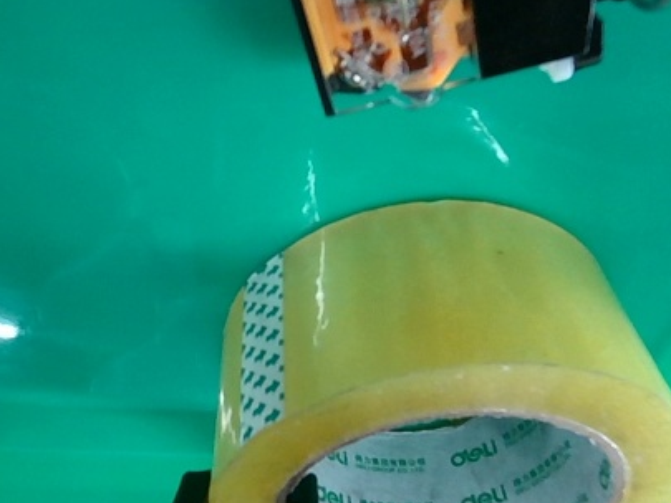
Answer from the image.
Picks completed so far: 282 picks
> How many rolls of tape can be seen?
Just one.
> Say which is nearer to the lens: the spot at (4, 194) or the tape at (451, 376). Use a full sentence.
Of the spot at (4, 194) and the tape at (451, 376), the one in front from the camera's view is the tape.
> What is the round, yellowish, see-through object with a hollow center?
It is a roll of clear packing tape.
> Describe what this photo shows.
A large roll of yellowish packing tape sits on a glossy green surface, with printed lettering visible inside its core. At the top is part of a black item with an orange section, and a few bright reflections shine on the surface.
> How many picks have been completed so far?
282 picks
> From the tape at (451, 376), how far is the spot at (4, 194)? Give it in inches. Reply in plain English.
Straight-line distance, the tape at (451, 376) to the spot at (4, 194): 4.0 inches.
